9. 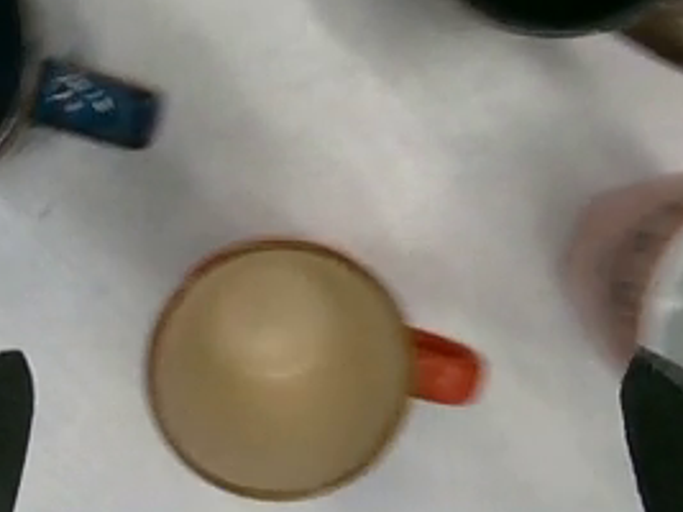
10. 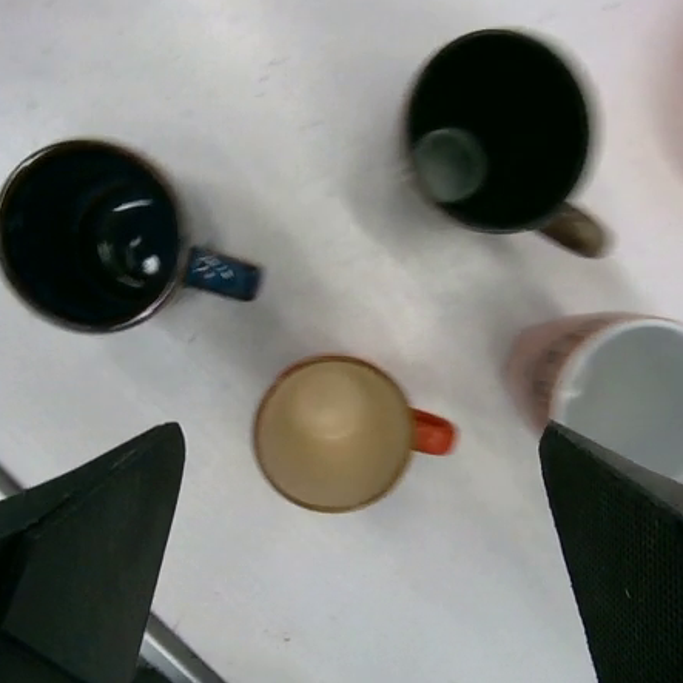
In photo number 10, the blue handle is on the left.
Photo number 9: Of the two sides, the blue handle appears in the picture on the left.
